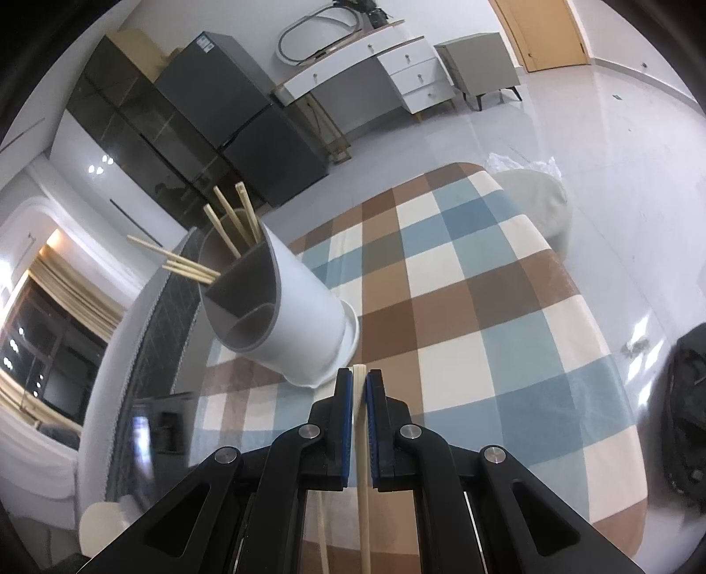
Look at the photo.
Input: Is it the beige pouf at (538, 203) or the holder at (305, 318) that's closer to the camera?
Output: holder
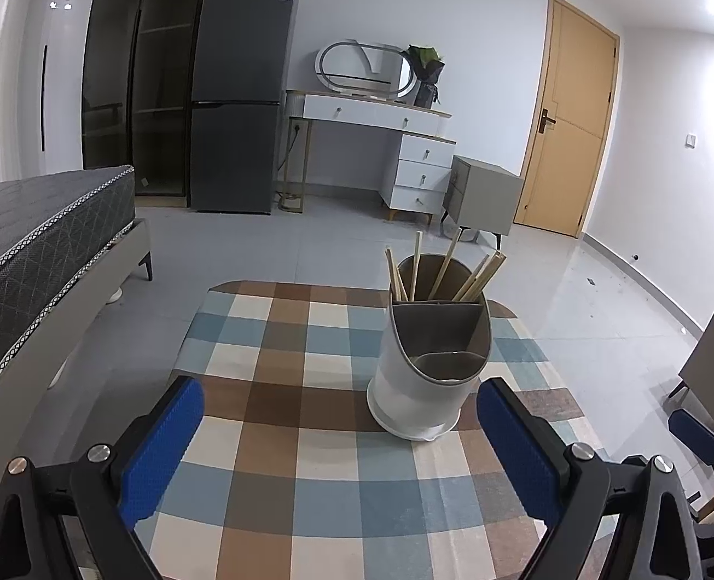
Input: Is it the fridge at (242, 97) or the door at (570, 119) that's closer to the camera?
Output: fridge
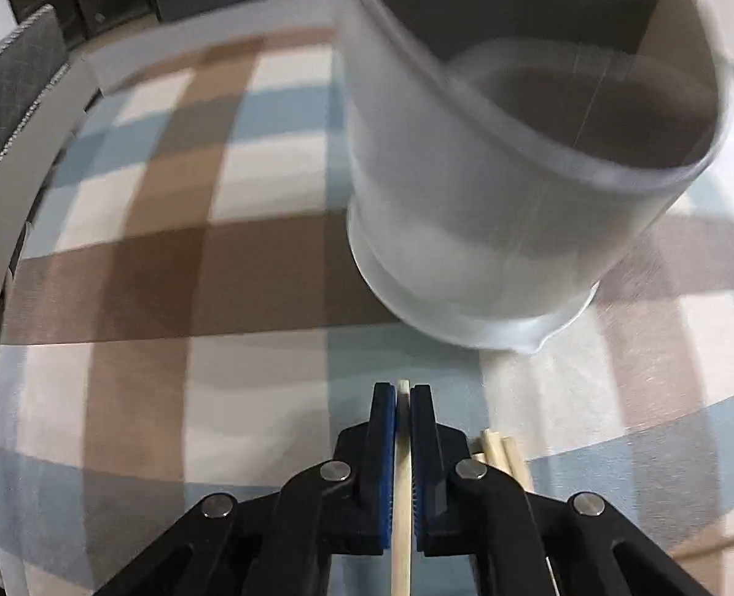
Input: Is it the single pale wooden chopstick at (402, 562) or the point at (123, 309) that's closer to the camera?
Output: single pale wooden chopstick at (402, 562)
